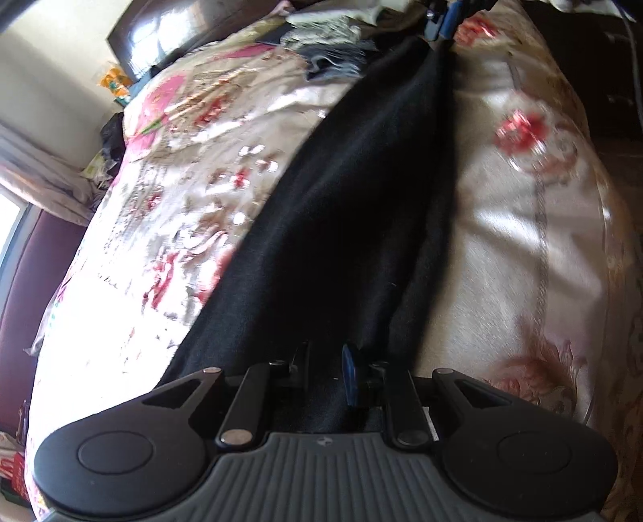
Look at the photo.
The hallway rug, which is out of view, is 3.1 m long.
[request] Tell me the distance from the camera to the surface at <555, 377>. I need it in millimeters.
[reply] approximately 100 millimeters
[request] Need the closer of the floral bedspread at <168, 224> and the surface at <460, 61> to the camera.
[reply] the surface at <460, 61>
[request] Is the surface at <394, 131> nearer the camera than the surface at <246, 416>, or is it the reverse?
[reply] the surface at <246, 416>
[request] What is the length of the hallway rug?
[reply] 3.1 m
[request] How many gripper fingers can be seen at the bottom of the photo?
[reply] two
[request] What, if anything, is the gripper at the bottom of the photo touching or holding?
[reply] dark fabric
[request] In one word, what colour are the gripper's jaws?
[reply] black
